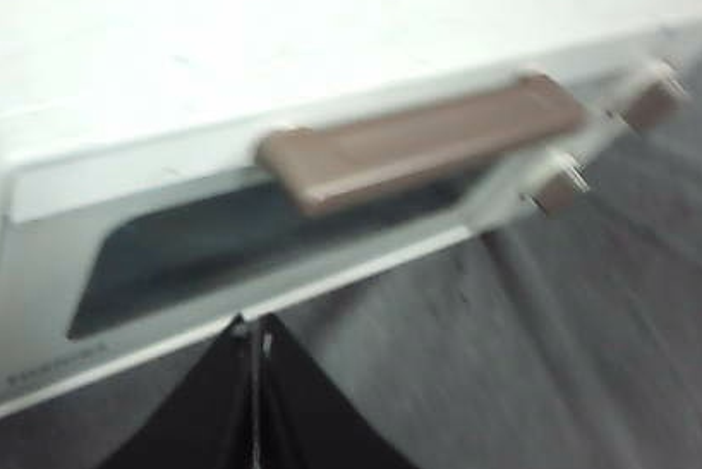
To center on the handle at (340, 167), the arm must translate right.
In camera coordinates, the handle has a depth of 0.235 metres.
